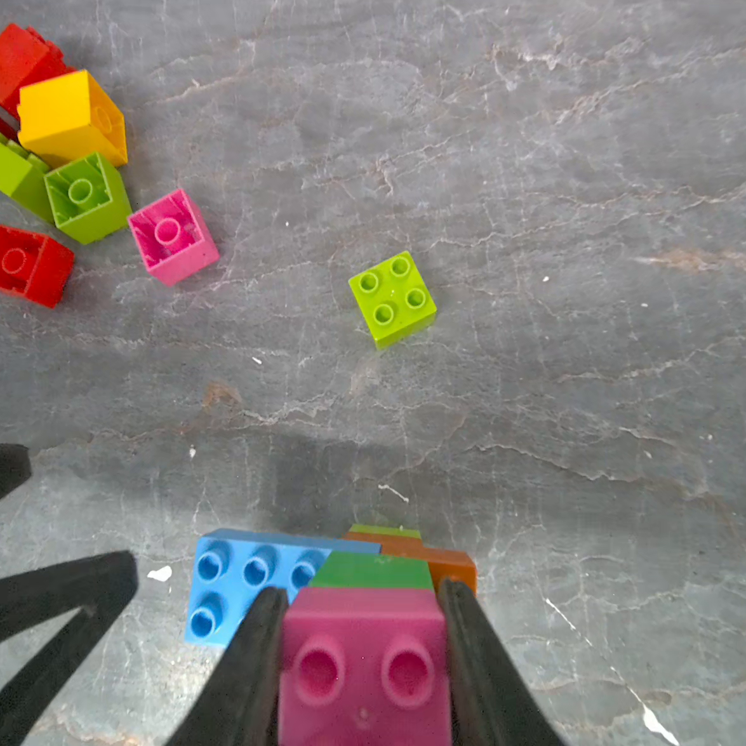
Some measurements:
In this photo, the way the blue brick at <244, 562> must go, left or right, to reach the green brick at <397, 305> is right.
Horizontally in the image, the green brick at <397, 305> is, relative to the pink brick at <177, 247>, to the right.
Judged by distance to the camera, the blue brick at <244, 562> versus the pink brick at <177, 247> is closer.
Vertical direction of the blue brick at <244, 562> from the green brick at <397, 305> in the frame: down
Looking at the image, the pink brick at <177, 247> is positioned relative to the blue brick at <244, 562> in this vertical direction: up.
